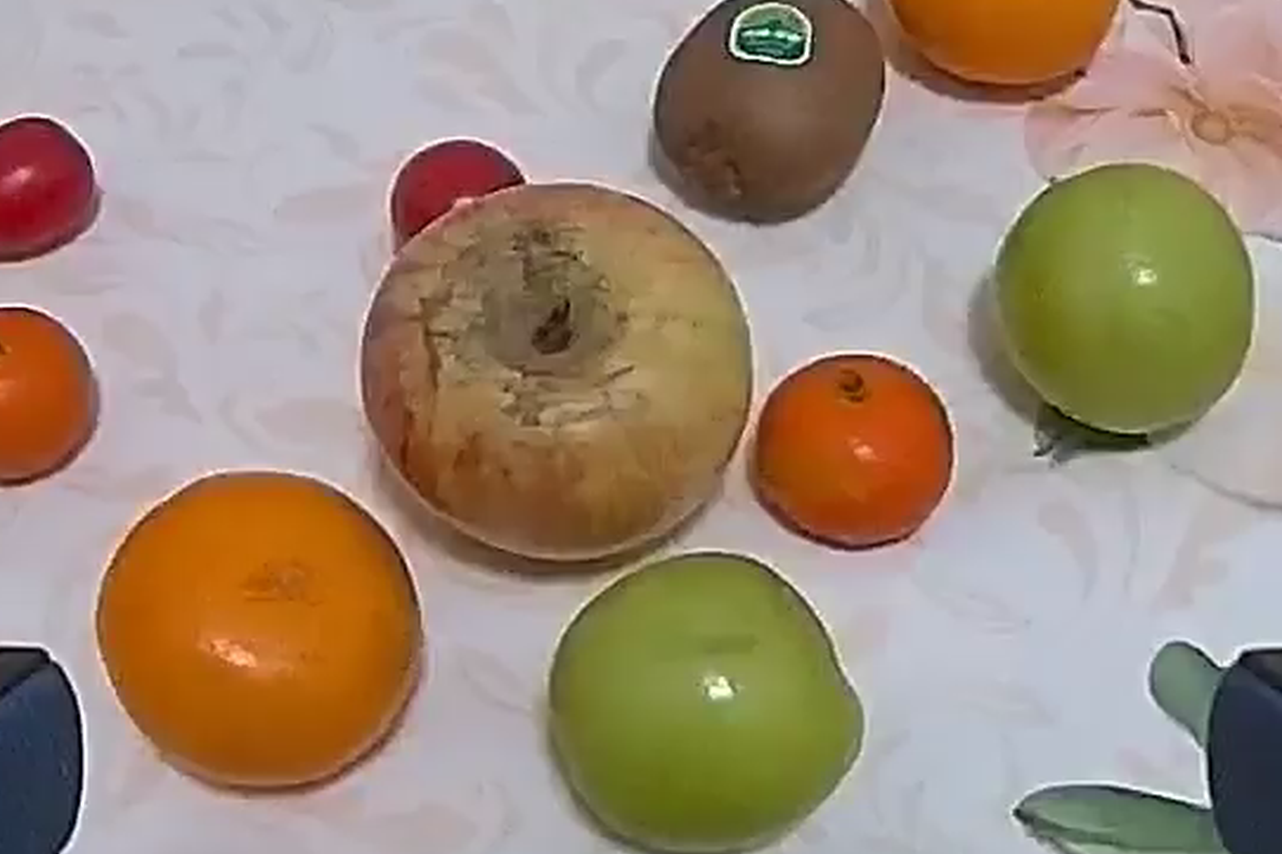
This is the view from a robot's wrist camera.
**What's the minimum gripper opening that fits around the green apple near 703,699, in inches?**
2.0 in

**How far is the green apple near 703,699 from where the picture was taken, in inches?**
11.2 in

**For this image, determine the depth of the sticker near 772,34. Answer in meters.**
0.400 m

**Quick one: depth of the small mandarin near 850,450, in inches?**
13.3 in

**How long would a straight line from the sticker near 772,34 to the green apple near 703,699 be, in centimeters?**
17.0 cm

